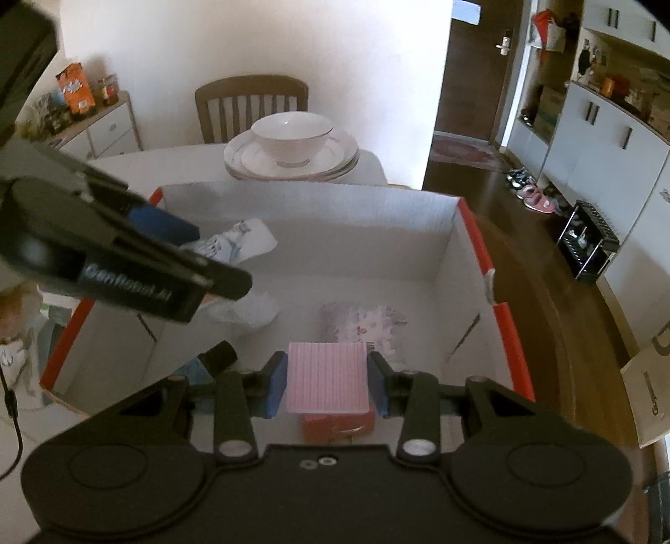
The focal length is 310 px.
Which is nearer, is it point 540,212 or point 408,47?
point 408,47

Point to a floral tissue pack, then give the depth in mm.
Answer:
[360, 324], 232 mm

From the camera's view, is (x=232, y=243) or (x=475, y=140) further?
(x=475, y=140)

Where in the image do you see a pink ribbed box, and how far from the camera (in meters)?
[327,377], 0.144 meters

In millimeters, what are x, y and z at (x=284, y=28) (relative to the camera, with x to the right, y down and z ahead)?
(-153, -917, 819)

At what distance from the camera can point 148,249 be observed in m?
0.100

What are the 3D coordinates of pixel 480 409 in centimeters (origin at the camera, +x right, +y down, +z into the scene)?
(4.0, 3.2, 7.0)

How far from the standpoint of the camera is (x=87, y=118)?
32.58 inches

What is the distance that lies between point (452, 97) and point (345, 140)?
100.02 inches

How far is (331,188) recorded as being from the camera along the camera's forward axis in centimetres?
25.3

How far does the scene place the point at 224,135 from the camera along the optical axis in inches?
43.79

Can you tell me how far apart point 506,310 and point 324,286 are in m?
0.187

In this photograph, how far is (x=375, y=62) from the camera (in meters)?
0.914

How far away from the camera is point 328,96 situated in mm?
1030

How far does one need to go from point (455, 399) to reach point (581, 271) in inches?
73.74

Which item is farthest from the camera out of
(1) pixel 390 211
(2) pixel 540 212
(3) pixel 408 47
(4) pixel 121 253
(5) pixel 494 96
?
(5) pixel 494 96

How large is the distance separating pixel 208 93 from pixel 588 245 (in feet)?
6.956

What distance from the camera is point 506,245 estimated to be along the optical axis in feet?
1.070

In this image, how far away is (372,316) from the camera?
0.774 ft
